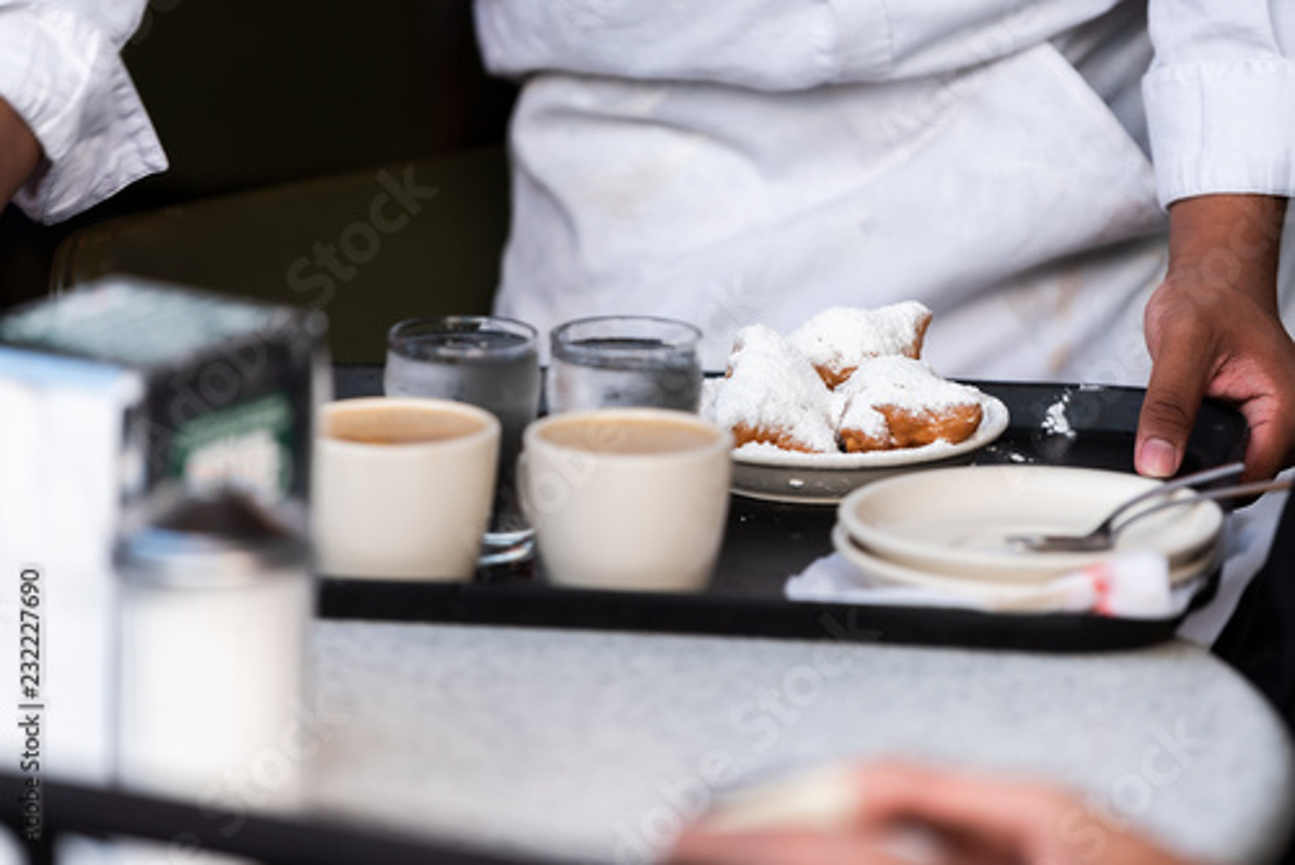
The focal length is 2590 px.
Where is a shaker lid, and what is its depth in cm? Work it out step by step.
Position in the image: (211, 545)
Edge pixels: (115, 552), (304, 539)
Size in pixels = √((304 - 115)² + (552 - 539)²) = 189 px
Actual size ≈ 6.2 cm
Distance from the camera = focal length × actual size / size in pixels = 2590 × 6.2 / 189 = 85.0 cm
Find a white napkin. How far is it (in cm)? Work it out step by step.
Position in the image: (1055, 594)
Edge pixels: (786, 589), (1190, 594)
Size in pixels = √((1190 - 786)² + (594 - 589)²) = 404 px
Actual size ≈ 16.3 cm
Distance from the camera = focal length × actual size / size in pixels = 2590 × 16.3 / 404 = 104.5 cm
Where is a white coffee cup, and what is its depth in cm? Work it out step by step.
Position in the image: (628, 498)
Edge pixels: (521, 483), (726, 511)
Size in pixels = √((726 - 521)² + (511 - 483)²) = 207 px
Actual size ≈ 8.6 cm
Distance from the camera = focal length × actual size / size in pixels = 2590 × 8.6 / 207 = 107.6 cm
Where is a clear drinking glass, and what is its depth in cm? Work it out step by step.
Position in the image: (483, 384)
Edge pixels: (446, 317), (529, 552)
Size in pixels = √((529 - 446)² + (552 - 317)²) = 249 px
Actual size ≈ 11.3 cm
Distance from the camera = focal length × actual size / size in pixels = 2590 × 11.3 / 249 = 117.5 cm
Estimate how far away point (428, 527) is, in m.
1.070
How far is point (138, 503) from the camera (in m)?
0.839
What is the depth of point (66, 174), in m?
1.562
